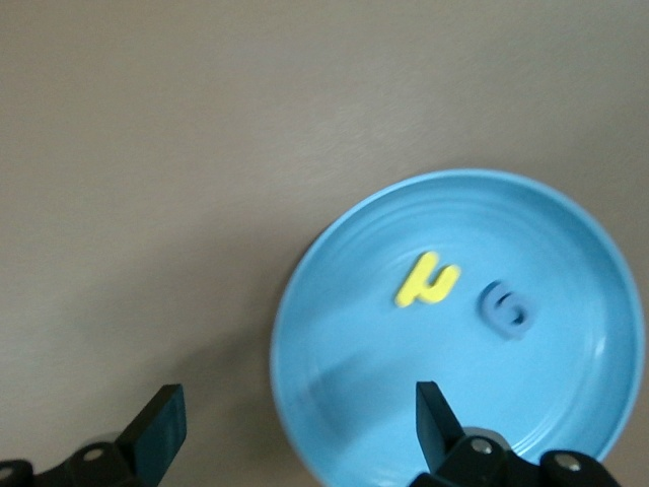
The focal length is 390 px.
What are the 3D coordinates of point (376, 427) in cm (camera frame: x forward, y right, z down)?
(22.6, 2.9, 10.6)

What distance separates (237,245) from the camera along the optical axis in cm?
21.9

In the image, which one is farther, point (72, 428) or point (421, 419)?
point (72, 428)

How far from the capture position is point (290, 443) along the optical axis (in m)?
0.231

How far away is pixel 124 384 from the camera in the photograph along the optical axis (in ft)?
0.733

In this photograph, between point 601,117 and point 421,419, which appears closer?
point 421,419

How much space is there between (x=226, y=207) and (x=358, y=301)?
0.296 feet

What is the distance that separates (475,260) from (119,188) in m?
0.201

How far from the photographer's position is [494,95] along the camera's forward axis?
0.715ft

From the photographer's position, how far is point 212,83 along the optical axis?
211 millimetres

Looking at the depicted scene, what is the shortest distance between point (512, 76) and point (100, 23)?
0.738 feet

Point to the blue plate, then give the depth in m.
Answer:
(335, 304), 0.218 m

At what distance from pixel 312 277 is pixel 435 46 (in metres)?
0.143

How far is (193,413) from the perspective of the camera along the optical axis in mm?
227

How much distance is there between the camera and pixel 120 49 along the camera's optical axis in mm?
207

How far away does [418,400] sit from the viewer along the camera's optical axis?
142 mm

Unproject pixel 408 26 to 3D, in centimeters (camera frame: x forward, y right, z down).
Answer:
(21.3, 4.5, -11.9)

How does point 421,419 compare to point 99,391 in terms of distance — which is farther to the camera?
point 99,391
